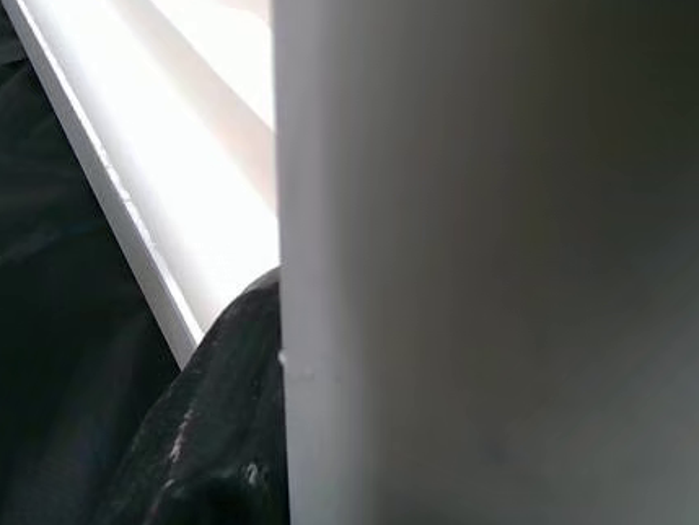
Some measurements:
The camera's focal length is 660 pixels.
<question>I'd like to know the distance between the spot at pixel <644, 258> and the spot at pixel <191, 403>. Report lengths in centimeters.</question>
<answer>About 4.3 cm, straight-line.</answer>
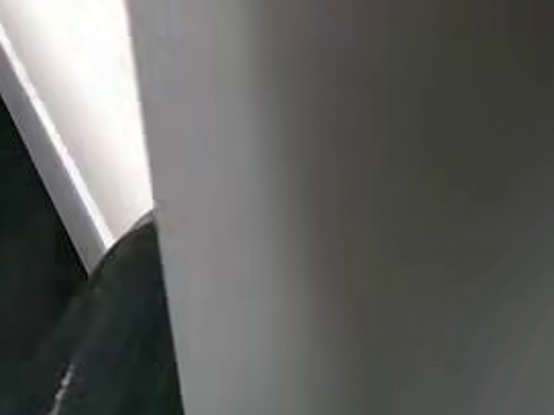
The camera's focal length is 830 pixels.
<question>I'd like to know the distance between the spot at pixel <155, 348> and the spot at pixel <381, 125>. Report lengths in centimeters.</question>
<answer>About 2.6 cm, straight-line.</answer>
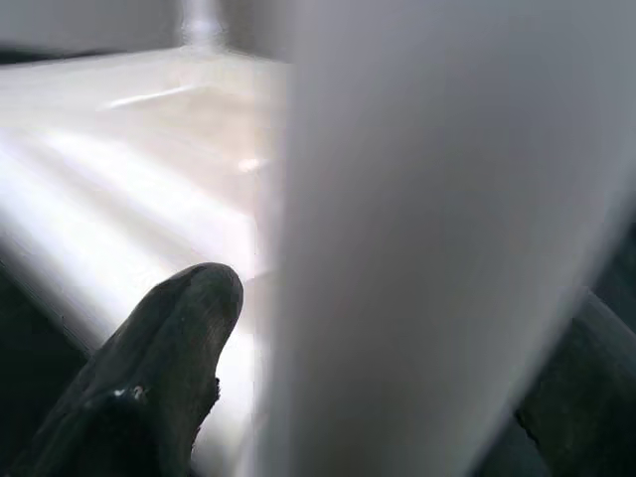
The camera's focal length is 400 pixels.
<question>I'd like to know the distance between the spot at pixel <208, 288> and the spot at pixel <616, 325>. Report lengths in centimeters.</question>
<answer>About 7.4 cm, straight-line.</answer>
